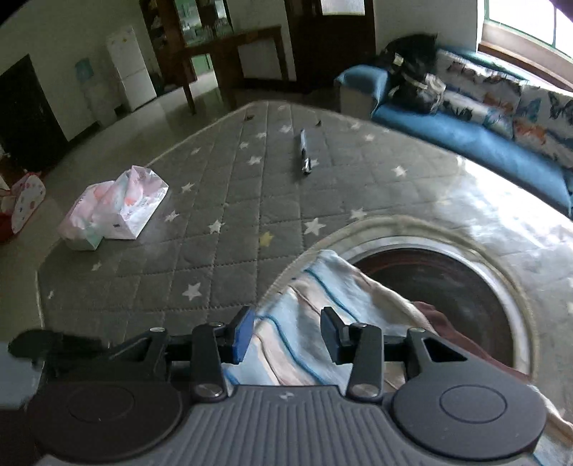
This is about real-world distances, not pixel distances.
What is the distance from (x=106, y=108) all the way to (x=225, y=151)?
4307 millimetres

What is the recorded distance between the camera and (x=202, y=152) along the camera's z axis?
49.3 cm

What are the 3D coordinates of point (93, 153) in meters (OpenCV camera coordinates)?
(-2.397, -1.189, 2.526)

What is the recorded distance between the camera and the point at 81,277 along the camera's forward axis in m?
0.334

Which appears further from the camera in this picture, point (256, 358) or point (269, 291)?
point (269, 291)

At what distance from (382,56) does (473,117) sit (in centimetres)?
60.6

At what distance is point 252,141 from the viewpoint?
19.19 inches

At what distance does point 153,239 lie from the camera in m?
0.357

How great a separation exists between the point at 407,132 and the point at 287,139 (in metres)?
0.885

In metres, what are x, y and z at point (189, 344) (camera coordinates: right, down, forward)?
(-0.034, 0.034, 0.086)

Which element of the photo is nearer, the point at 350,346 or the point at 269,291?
the point at 350,346

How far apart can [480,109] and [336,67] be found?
142.6 centimetres

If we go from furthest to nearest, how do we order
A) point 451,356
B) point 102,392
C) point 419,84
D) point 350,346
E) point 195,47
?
point 195,47
point 419,84
point 350,346
point 451,356
point 102,392

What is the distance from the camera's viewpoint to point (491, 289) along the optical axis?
23.4 centimetres

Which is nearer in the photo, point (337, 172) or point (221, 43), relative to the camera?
point (337, 172)

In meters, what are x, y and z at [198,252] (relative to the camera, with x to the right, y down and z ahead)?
(-0.110, 0.005, 0.326)

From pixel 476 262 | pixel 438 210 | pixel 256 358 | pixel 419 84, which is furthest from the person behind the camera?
pixel 419 84

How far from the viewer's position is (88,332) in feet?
0.889

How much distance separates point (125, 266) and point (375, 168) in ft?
1.312

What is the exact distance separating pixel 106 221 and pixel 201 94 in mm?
3347

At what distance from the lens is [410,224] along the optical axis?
30.7 cm

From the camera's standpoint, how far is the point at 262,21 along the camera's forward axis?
1877mm

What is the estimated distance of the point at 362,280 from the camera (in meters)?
0.254
